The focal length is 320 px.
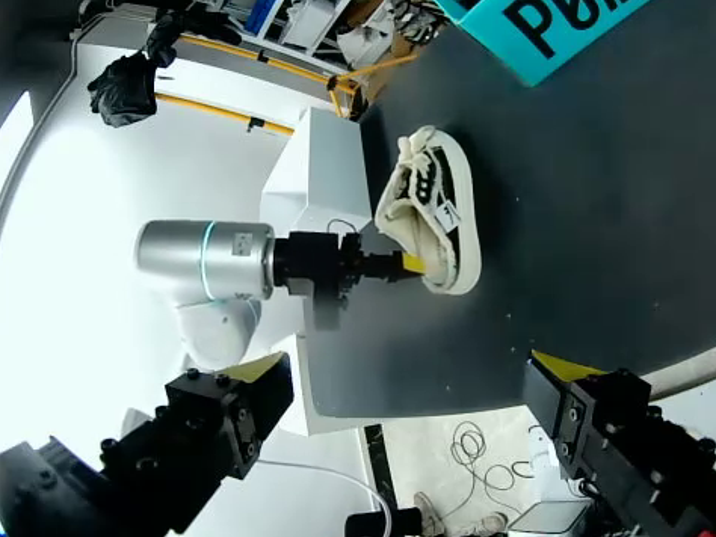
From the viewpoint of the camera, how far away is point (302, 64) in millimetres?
2137

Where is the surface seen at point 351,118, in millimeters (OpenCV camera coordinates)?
(-83, -1144, 2259)

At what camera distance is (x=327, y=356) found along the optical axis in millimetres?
760

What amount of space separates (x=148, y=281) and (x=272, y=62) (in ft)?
6.548

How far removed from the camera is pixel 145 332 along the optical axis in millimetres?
1322

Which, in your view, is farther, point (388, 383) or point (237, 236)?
point (388, 383)

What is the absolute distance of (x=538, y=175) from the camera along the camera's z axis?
32.6cm

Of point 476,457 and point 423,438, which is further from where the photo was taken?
point 423,438

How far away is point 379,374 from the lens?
56.6 centimetres

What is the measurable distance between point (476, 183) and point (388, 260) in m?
0.167

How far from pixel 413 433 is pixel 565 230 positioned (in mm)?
1537

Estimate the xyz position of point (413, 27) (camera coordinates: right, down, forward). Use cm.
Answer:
(25.9, -137.7, 142.7)

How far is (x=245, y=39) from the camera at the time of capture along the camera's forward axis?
182.2 cm

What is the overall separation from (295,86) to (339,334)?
208.5cm

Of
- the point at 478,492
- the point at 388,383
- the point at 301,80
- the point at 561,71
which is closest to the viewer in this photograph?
the point at 561,71

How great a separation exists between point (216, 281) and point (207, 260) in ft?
0.087

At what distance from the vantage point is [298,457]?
150.2 cm

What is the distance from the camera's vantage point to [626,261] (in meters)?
0.229

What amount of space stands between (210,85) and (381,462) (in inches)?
107.67

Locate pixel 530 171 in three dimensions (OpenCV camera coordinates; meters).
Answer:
(0.209, -0.119, 0.336)

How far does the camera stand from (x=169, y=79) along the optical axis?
1.175 meters

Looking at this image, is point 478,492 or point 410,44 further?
point 410,44

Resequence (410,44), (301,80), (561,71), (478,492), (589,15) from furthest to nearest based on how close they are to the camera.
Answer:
(301,80)
(410,44)
(478,492)
(561,71)
(589,15)
